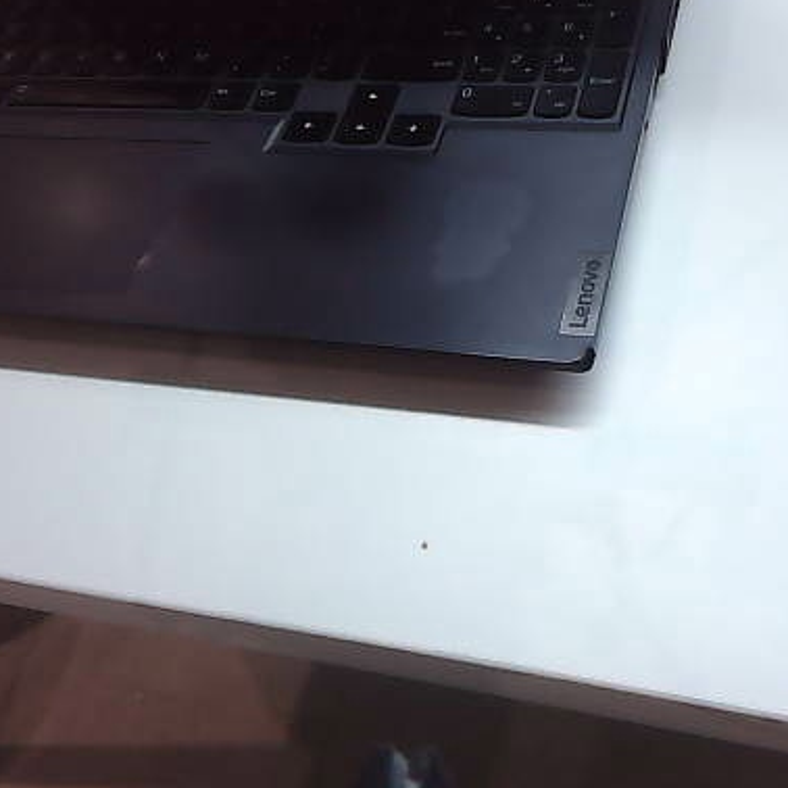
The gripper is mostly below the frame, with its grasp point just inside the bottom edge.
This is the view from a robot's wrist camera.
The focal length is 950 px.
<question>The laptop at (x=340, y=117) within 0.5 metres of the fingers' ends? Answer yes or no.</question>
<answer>Yes.</answer>
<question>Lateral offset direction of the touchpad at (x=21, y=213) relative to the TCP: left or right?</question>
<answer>Left.</answer>
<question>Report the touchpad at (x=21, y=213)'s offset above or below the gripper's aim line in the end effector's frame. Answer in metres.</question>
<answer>Down 0.048 metres.</answer>
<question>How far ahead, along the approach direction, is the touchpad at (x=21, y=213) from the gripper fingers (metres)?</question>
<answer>0.268 metres.</answer>
